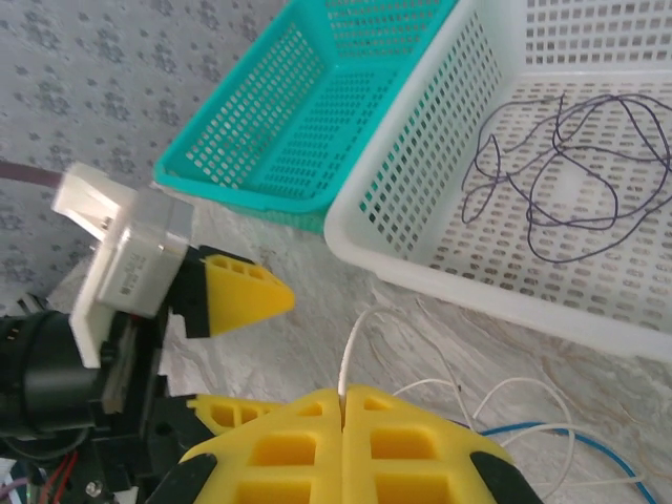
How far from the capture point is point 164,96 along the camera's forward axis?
702 millimetres

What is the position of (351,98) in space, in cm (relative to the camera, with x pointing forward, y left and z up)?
(55.8, -1.9, 21.0)

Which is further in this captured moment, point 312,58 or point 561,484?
point 312,58

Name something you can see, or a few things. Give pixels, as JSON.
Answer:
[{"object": "white cable", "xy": [347, 357]}]

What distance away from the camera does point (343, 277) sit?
1.329ft

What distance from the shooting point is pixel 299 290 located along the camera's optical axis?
419 millimetres

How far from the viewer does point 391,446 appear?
0.236 feet

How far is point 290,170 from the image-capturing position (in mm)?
525

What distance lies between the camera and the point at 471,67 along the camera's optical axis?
403 mm

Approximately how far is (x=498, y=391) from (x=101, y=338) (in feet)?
0.842

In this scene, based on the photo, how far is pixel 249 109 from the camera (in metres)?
0.531

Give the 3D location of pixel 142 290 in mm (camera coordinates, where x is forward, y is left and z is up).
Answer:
(166, 79, -15)

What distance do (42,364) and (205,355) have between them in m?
0.249

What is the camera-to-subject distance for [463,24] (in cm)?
38.5

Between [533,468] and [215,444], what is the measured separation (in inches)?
10.50

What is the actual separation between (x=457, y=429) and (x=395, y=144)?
0.982ft

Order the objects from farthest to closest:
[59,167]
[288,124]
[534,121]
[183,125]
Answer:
[183,125] → [59,167] → [288,124] → [534,121]

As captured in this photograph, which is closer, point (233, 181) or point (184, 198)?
point (233, 181)
